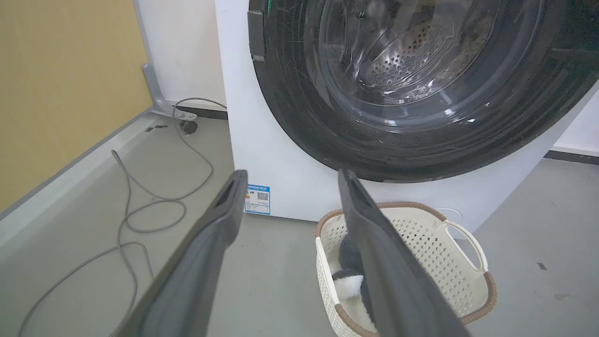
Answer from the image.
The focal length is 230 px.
camera range to the spot at <164, 198>:
0.69 m
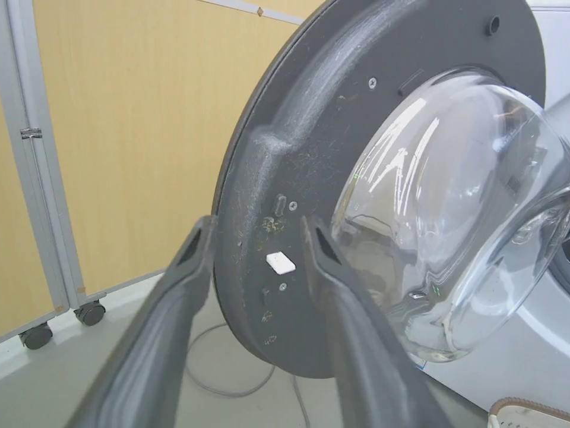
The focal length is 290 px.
camera range to the spot at <436, 235>:
0.24 m
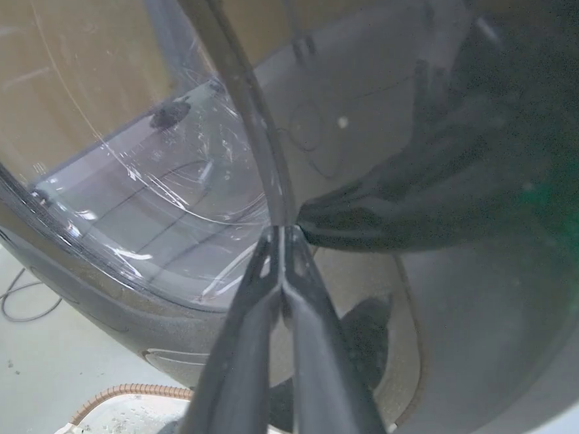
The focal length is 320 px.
camera range to the spot at <146, 377>:
0.56 m
